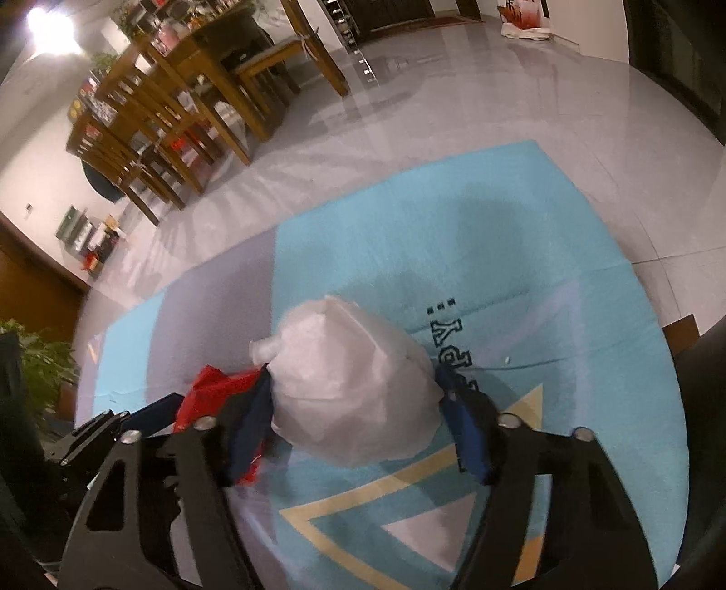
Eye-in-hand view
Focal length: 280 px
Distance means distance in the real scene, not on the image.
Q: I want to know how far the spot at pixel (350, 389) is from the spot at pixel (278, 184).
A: 0.990 metres
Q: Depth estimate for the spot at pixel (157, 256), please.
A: 1.176 metres
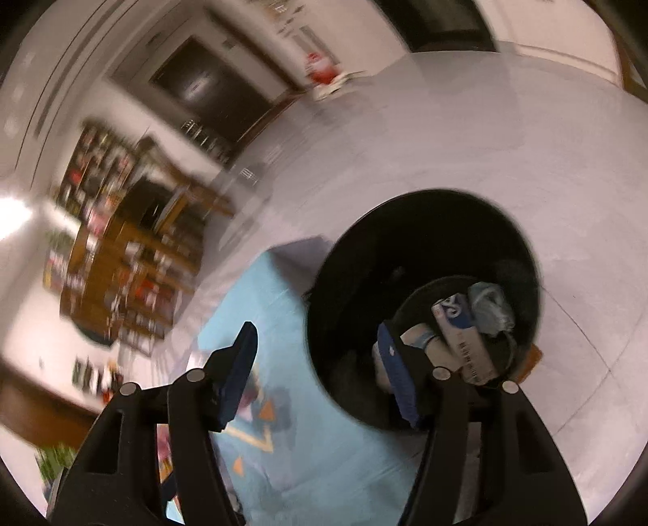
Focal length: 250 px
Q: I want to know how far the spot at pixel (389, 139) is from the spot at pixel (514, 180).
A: 0.592 metres
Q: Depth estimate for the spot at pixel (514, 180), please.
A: 0.492 metres
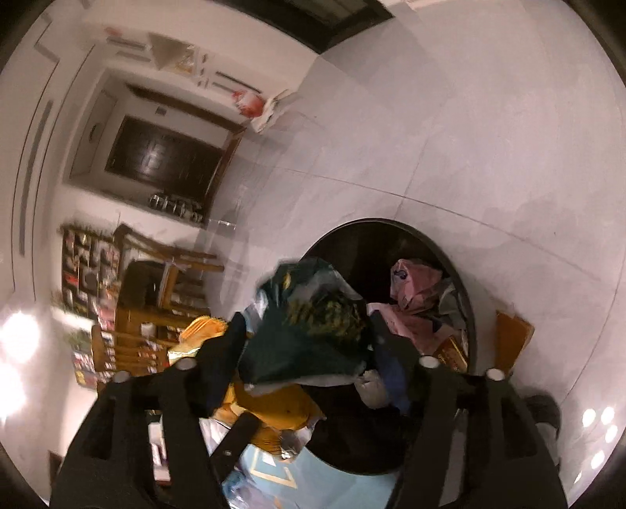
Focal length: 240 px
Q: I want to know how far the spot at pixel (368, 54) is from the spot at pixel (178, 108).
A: 3.632 metres
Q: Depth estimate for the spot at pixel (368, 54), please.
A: 0.937 metres
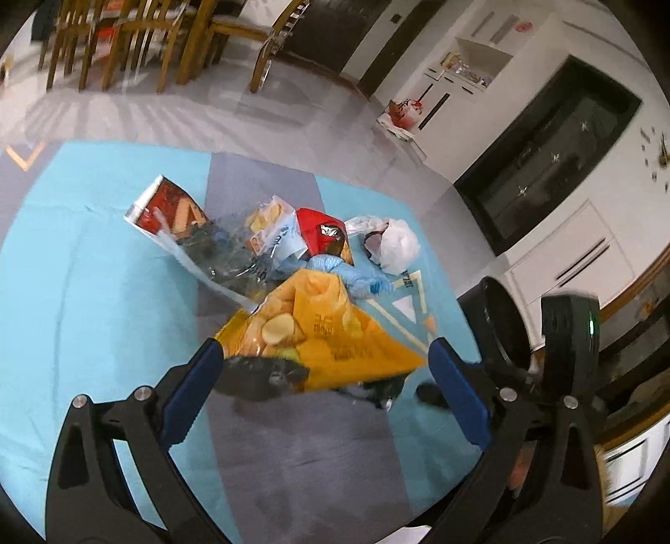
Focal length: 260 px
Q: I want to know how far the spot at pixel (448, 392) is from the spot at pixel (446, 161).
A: 2.471 metres
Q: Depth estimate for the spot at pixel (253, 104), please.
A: 1.192 metres
